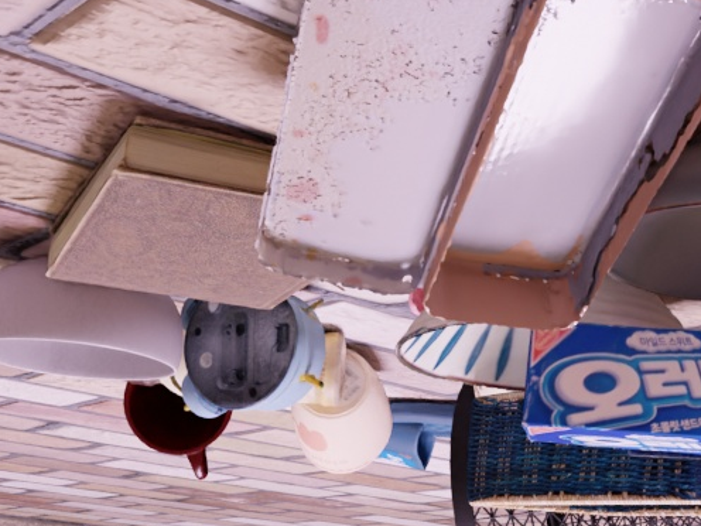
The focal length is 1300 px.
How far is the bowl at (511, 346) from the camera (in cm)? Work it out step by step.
Edges: (404, 364), (670, 311)
Real size: about 15.8 cm
Apparent size = sqrt((670 - 404)^2 + (364 - 311)^2) = 271 px
Depth = focal length * real size / apparent size = 1300 * 15.8 / 271 = 75.8 cm
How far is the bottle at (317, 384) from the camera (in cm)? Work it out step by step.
Edges: (163, 387), (344, 335)
Real size: about 14.4 cm
Apparent size = sqrt((344 - 163)^2 + (387 - 335)^2) = 188 px
Depth = focal length * real size / apparent size = 1300 * 14.4 / 188 = 99.6 cm
